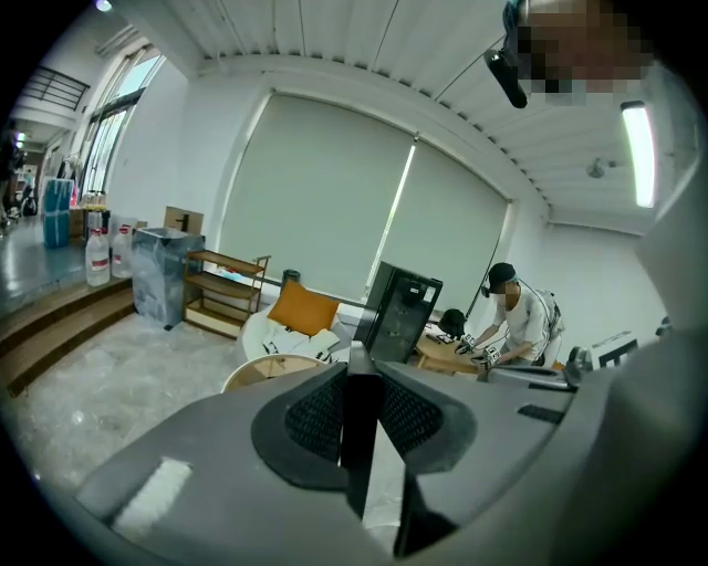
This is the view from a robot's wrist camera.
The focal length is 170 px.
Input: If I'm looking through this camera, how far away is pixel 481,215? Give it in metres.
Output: 1.84 m
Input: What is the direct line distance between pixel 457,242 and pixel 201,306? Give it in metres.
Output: 2.95 m
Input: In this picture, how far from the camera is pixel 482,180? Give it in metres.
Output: 1.71 m
